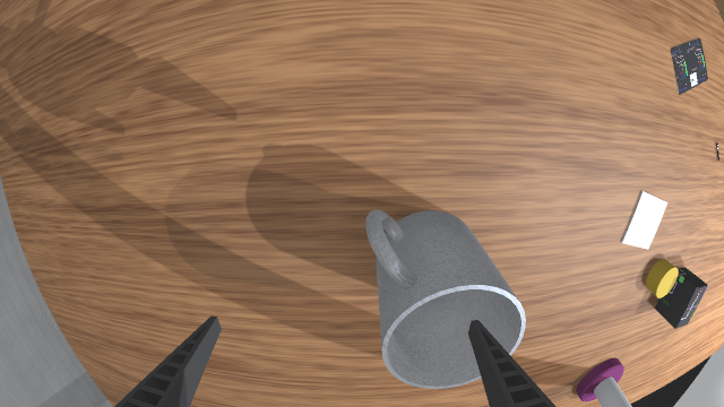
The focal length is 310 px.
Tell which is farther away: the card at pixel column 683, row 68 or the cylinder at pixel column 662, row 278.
The cylinder.
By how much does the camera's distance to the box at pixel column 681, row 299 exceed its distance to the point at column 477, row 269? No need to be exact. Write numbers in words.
Eighty-nine millimetres.
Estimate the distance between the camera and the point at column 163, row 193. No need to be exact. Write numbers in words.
Two hundred forty-seven millimetres.
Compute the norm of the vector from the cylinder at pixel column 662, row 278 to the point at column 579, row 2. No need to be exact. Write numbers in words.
Three hundred forty millimetres.
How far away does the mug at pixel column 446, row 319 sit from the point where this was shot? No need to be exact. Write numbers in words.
Two hundred forty-six millimetres.
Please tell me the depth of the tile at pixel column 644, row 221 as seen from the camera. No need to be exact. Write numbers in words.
Two hundred fifty-three millimetres.
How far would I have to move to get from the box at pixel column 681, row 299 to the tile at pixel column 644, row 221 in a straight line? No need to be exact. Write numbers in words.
One hundred sixty-nine millimetres.
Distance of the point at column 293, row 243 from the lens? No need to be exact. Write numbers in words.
Two hundred sixty-two millimetres.
